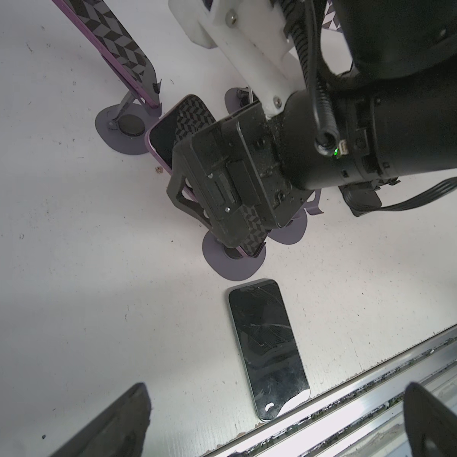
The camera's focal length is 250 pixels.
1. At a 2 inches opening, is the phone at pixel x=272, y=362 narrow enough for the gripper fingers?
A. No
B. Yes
A
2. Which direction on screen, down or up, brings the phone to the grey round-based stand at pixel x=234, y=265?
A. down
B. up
B
